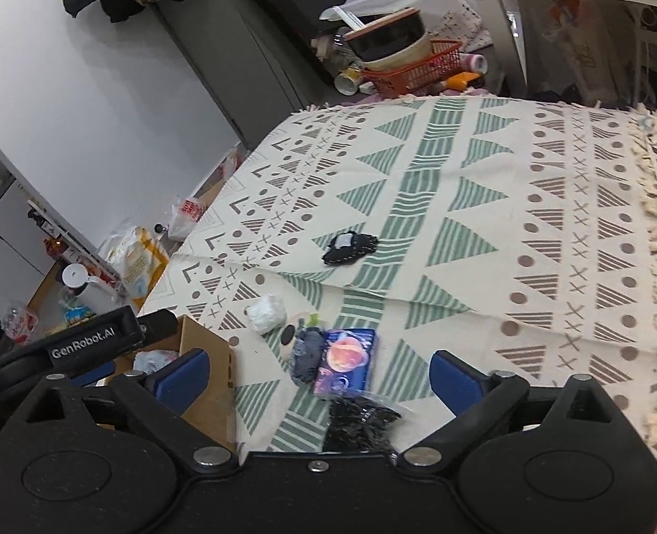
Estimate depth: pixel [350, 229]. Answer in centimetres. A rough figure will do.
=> From the viewpoint of this photo, pixel [350, 229] is 49 centimetres away.
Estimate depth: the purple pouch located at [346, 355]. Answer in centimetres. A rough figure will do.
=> From the viewpoint of this photo, the purple pouch located at [346, 355] is 34 centimetres away.
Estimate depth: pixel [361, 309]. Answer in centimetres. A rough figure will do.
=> From the viewpoint of this photo, pixel [361, 309] is 39 centimetres away.
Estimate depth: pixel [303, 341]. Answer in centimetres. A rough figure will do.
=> From the viewpoint of this photo, pixel [303, 341] is 35 centimetres away.
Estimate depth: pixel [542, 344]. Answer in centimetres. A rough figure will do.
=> From the viewpoint of this photo, pixel [542, 344] is 28 centimetres away.
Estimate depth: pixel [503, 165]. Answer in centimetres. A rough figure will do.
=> From the viewpoint of this photo, pixel [503, 165] is 42 centimetres away.
